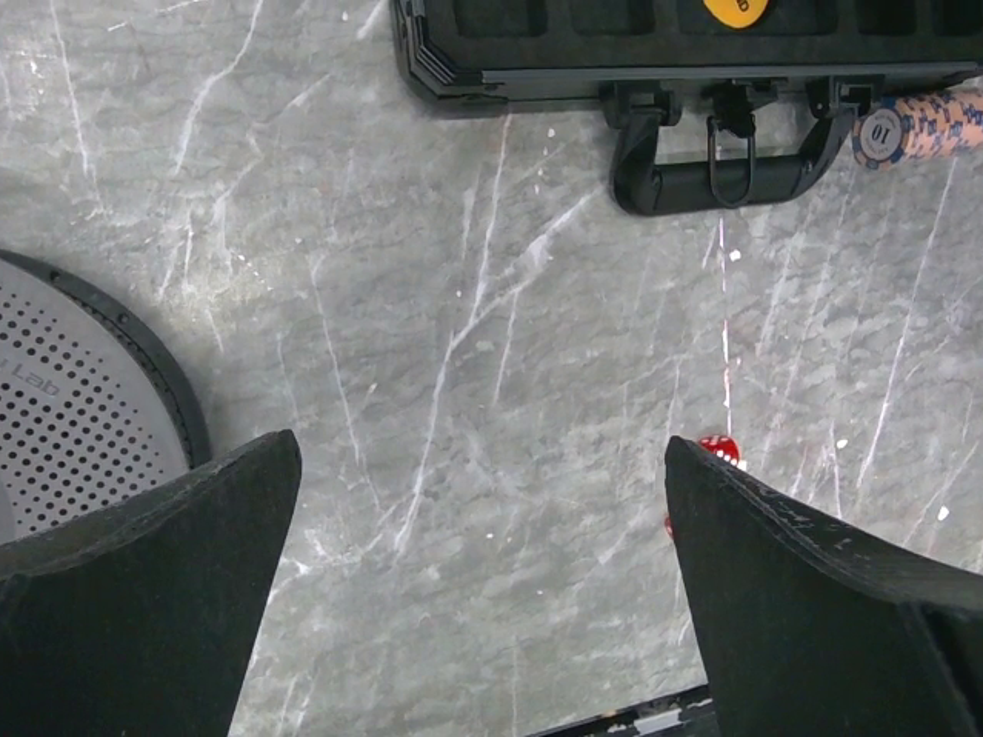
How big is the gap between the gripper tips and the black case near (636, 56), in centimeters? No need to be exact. That's about 22 centimeters.
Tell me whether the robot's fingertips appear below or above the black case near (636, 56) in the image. In the image, the robot's fingertips are below the black case near (636, 56).
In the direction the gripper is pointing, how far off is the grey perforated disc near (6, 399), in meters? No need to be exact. Roughly 0.05 meters ahead of the tips.
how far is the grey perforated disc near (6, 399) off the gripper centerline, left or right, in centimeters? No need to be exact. Just about 16 centimeters left.
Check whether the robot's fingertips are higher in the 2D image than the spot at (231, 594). Yes.
